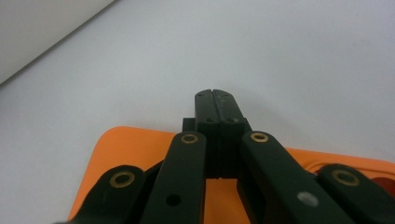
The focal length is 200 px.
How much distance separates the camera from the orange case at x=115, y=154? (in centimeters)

~10.5 centimeters.

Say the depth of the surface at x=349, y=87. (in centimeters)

~10.9 centimeters.

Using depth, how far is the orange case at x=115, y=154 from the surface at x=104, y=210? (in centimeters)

~6.0 centimeters.

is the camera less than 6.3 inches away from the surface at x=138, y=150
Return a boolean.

True

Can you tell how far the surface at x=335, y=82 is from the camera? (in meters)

~0.112 meters.

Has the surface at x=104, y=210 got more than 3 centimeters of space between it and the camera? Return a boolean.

True

